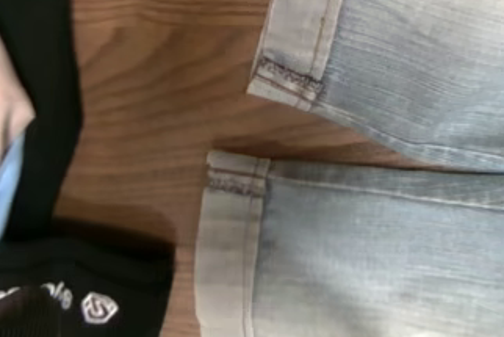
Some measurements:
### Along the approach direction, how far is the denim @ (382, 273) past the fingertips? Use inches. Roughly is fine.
About 6 inches.

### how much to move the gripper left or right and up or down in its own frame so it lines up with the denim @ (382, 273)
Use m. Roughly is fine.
0.05 metres to the right, 0.13 metres down.

